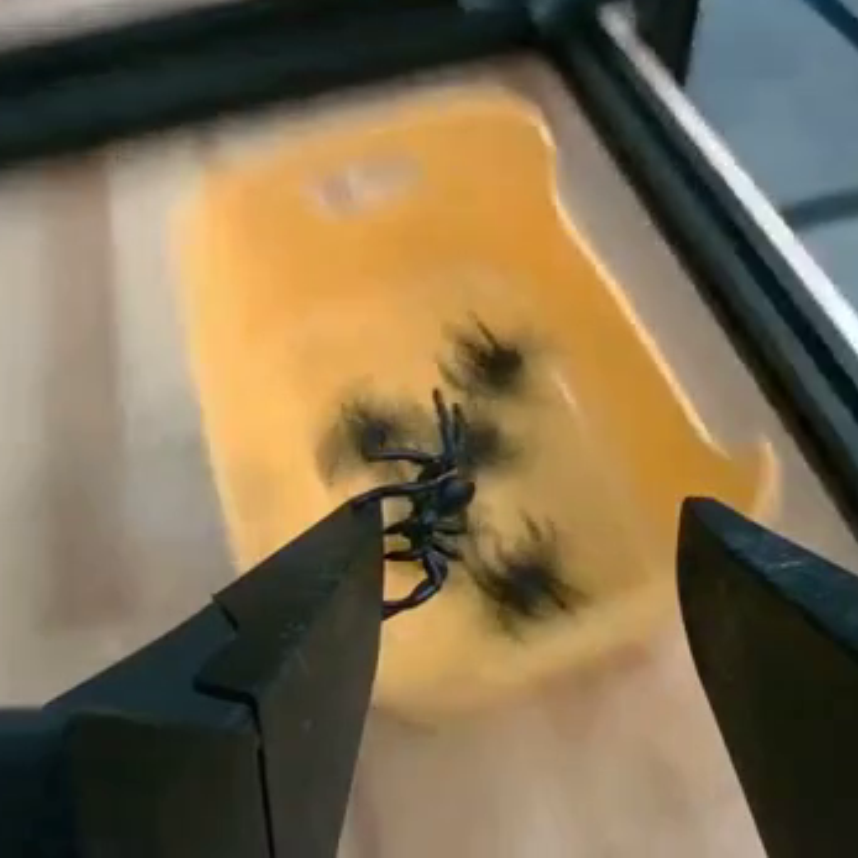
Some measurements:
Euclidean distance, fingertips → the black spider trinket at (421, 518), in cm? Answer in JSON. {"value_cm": 10.5}
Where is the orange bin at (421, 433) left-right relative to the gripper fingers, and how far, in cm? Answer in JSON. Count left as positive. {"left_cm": 2.5}
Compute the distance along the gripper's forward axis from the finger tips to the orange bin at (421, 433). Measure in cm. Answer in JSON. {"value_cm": 11.3}
